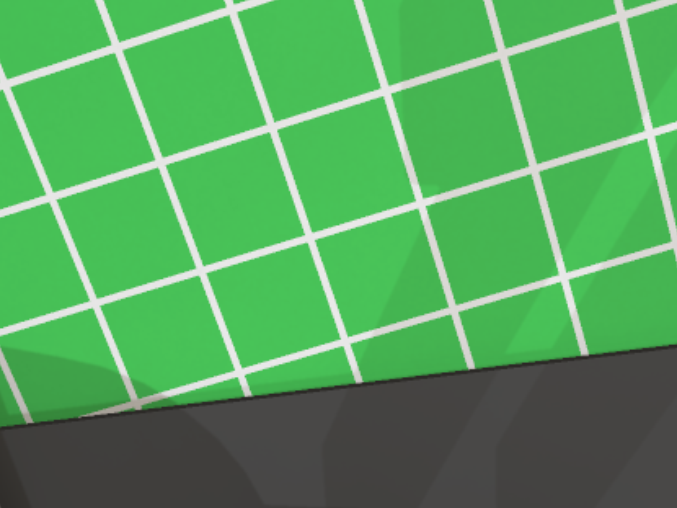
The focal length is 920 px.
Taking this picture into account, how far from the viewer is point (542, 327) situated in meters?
0.118

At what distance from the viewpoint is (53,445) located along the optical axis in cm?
12.4

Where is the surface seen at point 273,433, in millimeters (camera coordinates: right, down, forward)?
(-9, 24, 123)

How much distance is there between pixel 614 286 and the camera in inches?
4.59

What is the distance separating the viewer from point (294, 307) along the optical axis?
0.391 ft

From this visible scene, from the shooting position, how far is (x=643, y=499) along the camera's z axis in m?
0.123

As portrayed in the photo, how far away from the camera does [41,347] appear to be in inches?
4.81

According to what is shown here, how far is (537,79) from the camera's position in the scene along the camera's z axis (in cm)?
11.0

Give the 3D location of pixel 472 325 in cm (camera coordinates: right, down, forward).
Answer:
(1.7, 0.9, 11.9)

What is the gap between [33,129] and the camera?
4.50 inches

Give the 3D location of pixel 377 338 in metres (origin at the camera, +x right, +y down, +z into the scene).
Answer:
(0.005, 0.011, 0.120)

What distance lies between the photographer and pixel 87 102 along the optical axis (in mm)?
113
